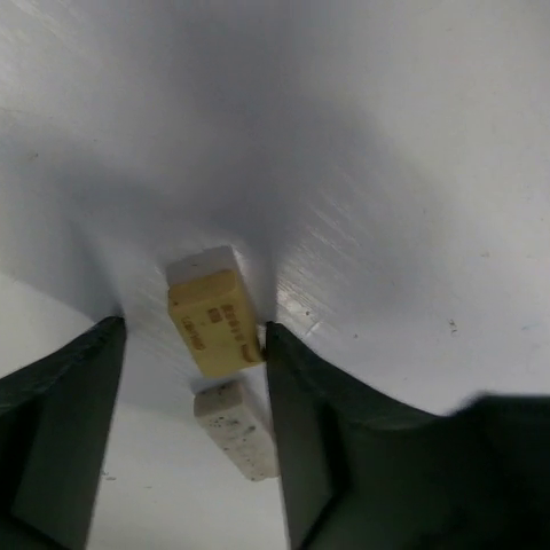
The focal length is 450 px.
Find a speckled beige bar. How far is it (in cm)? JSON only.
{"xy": [238, 430], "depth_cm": 17.1}
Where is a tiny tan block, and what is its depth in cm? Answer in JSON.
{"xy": [212, 321], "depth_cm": 13.6}
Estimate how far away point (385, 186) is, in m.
0.12
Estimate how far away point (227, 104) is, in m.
0.11
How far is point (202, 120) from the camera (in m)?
0.11
